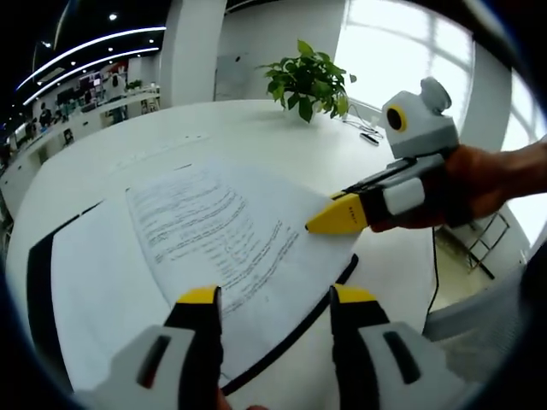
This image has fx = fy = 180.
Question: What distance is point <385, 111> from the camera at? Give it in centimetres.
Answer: approximately 14.6 cm

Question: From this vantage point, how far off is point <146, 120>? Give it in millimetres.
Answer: approximately 577 mm

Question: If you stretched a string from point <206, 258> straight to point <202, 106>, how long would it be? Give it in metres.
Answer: approximately 0.920 m

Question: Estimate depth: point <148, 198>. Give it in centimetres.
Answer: approximately 21.6 cm

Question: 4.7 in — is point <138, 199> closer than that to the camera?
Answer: no

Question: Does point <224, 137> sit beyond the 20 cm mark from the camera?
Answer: yes

